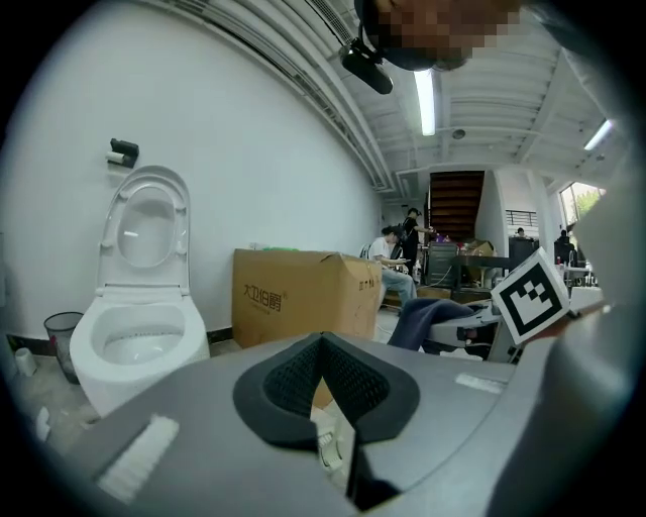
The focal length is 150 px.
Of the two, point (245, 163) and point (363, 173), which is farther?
point (363, 173)

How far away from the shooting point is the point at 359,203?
2.63 metres

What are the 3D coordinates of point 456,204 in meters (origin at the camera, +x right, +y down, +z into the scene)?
(3.151, -1.258, 2.824)

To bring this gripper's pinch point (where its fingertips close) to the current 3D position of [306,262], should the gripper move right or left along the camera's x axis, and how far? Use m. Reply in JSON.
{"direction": "left", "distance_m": 0.071}

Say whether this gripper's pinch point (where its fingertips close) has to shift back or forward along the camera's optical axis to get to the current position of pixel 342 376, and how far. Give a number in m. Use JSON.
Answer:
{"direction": "back", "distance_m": 0.031}

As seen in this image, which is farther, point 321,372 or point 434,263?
point 434,263

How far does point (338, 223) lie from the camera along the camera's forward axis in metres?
2.06

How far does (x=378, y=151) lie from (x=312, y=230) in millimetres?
1790

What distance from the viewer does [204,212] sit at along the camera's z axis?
0.76 meters

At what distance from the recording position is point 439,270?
2.32m

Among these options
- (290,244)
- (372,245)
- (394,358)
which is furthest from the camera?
(372,245)

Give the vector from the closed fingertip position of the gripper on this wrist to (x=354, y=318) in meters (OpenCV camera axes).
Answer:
(0.119, 0.194, 0.477)

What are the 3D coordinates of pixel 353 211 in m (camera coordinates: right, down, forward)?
(0.504, -0.764, 2.441)

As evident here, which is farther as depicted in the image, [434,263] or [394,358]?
[434,263]

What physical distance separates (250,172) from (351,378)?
1.28m

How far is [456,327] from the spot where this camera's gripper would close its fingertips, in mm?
158

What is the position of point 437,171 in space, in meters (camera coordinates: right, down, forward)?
(2.282, -1.731, 2.390)

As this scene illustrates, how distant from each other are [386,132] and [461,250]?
7.644ft

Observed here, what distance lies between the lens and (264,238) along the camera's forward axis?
3.749ft

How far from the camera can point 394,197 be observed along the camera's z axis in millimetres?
3863

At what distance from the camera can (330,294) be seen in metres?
0.51

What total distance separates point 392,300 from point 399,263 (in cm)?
74.3

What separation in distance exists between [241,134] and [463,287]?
331.3cm

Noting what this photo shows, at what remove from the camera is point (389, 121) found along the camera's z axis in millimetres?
1755

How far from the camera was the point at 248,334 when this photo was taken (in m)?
0.78

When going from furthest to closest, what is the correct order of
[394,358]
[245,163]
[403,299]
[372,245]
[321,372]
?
[372,245]
[403,299]
[245,163]
[321,372]
[394,358]

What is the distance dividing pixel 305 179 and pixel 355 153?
1.56 m
